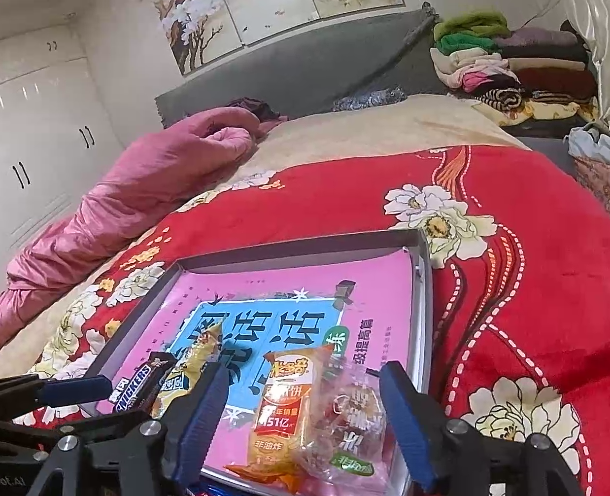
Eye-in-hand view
From where the picture was taken, the surface at (161, 451) is about 0.06 m away.
From where the picture was taken, the surface at (54, 208) is about 1.81 m away.
From where the picture was taken, the surface at (363, 54) is about 1.64 m away.
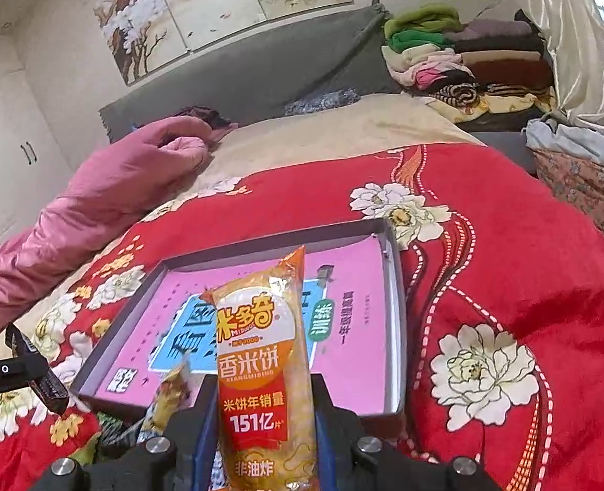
From where the picture was taken, the surface at (364, 159) is about 0.63 m away.
From where the picture was taken, the surface at (342, 422) is about 0.08 m away.
From where the picture was taken, the surface at (111, 61) is about 1.96 m away.
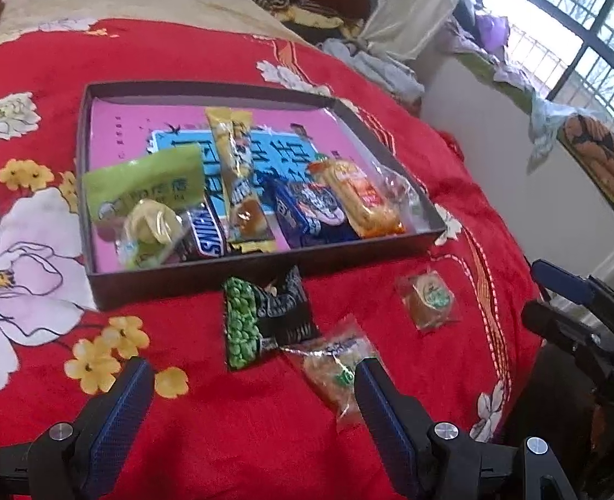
From where the picture was taken, the surface at (291, 265) is about 0.21 m away.
From where the picture was taken, the surface at (77, 12) is about 0.48 m away.
From where the picture was taken, the surface at (92, 40) is about 0.37 m away.
